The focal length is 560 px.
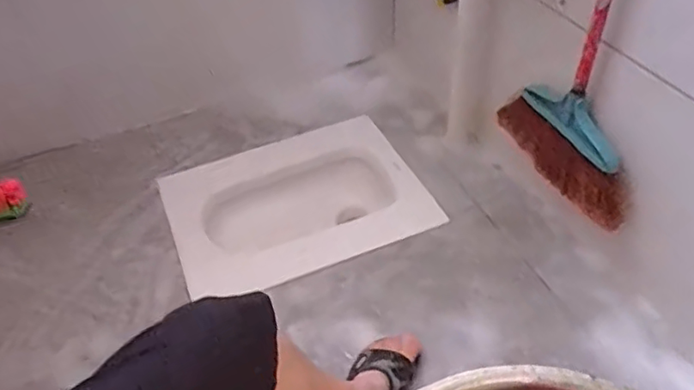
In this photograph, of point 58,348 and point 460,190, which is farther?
point 460,190

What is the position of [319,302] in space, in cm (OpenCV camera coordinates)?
(-5.4, 21.0, 108.3)

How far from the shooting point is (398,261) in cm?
113.6

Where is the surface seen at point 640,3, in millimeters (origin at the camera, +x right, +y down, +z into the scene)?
(427, -278, 812)

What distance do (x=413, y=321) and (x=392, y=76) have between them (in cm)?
80.7

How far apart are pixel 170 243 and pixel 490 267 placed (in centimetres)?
65.2

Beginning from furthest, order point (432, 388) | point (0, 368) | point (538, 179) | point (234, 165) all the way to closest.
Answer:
point (234, 165), point (538, 179), point (0, 368), point (432, 388)

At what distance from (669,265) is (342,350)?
0.55 meters

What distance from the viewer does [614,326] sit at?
97.0 centimetres

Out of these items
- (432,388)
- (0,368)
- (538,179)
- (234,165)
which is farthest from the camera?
(234,165)

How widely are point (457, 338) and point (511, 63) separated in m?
0.62

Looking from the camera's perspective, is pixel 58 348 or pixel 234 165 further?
pixel 234 165

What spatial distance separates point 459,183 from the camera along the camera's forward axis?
4.035 ft

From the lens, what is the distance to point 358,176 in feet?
4.54

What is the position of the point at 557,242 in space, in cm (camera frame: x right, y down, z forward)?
(44.9, 10.1, 118.7)

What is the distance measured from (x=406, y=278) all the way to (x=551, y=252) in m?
0.33

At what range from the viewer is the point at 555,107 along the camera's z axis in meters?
1.01

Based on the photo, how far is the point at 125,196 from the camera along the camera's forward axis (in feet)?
4.30

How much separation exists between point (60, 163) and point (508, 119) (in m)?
1.10

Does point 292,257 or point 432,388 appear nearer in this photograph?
point 432,388

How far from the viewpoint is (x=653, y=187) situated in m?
0.89

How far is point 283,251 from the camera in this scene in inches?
45.77

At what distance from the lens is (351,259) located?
1.15 metres
